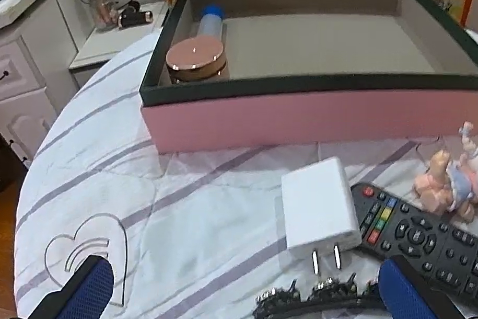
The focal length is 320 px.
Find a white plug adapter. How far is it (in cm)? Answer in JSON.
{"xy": [320, 205], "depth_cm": 17.1}
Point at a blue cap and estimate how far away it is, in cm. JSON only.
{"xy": [210, 22], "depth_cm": 31.7}
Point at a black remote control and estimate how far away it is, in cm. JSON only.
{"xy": [444, 252], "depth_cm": 15.7}
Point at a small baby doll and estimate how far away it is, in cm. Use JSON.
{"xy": [468, 177], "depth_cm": 17.8}
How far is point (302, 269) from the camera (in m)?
0.173
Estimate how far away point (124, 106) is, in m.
0.277
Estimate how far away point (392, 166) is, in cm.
21.3
